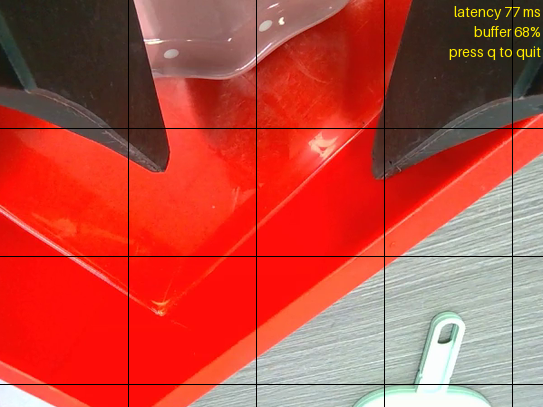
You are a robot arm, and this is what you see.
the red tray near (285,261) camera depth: 6.6 inches
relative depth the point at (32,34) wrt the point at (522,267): -6.6 inches
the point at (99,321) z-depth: 8.8 inches
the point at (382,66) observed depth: 6.8 inches
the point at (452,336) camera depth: 10.2 inches
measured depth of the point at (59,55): 2.8 inches
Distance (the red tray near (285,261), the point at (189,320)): 3.2 inches
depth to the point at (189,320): 8.3 inches
